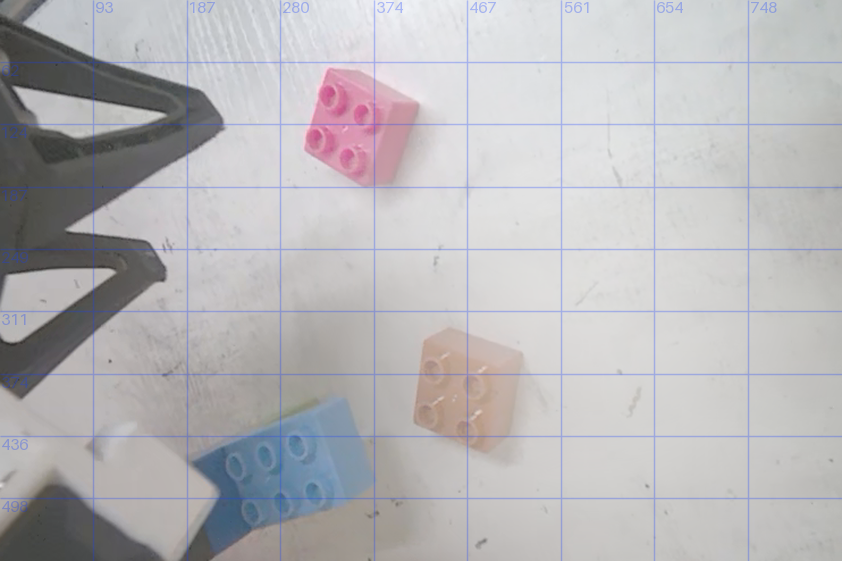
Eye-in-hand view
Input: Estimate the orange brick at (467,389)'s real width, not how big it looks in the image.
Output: The real-world width of the orange brick at (467,389) is close to 4 cm.
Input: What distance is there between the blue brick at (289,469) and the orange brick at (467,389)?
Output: The segment joining the blue brick at (289,469) and the orange brick at (467,389) has a length of 7 cm.
